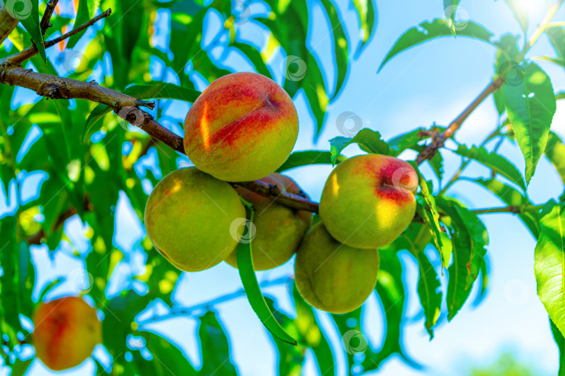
> will need to grip the sunlit leaf @ (531, 113), how wide is it
Around 2.7 cm
> I'm about to grab the ripe peach @ (241, 128). How wide is it?
Around 6.1 cm
